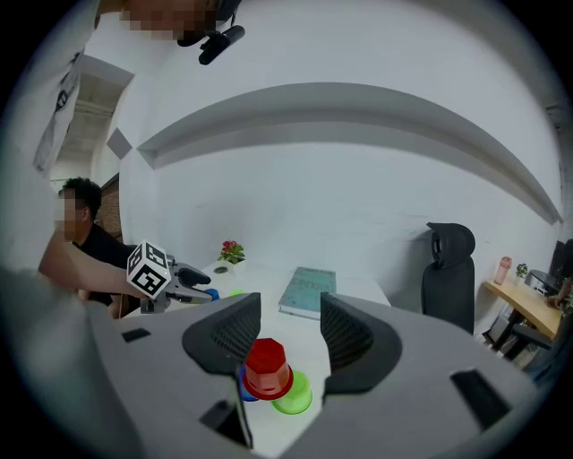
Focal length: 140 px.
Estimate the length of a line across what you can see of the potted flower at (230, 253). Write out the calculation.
Actual size ≈ 13.2 cm
Edges: (230, 240), (230, 271)
Apparent size = 271 - 240 = 31 px
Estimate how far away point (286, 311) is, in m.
0.375
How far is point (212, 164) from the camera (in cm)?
60.0
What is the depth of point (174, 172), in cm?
67.3
